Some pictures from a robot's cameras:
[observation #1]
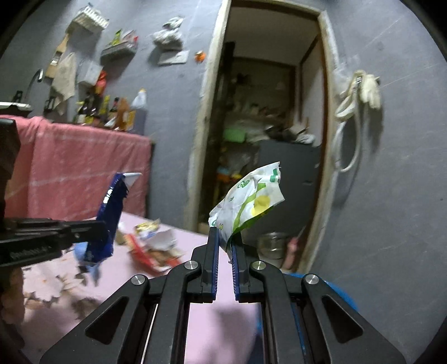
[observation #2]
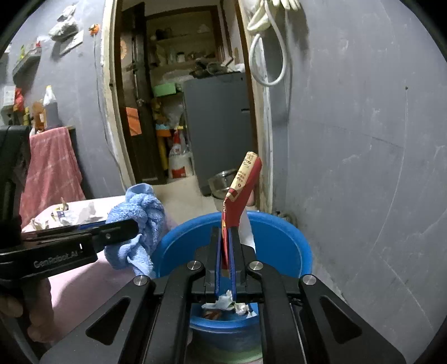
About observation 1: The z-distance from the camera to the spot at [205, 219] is 173.2 cm.
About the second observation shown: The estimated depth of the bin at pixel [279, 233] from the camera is 31.5 cm.
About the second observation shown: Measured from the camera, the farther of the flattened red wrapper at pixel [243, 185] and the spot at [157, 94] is the spot at [157, 94].
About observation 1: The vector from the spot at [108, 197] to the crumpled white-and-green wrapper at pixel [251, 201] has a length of 15.4 cm.
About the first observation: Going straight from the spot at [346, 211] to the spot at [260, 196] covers 92.0 cm.
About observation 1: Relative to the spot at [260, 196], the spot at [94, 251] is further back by 3.2 cm.
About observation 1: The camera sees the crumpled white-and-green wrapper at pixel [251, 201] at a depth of 10.0 cm.
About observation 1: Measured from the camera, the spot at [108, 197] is 16.0 cm away.
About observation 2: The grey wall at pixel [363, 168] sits 36.2 cm from the camera.
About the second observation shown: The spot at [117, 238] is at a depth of 12.2 cm.
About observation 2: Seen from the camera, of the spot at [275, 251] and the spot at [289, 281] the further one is the spot at [275, 251].
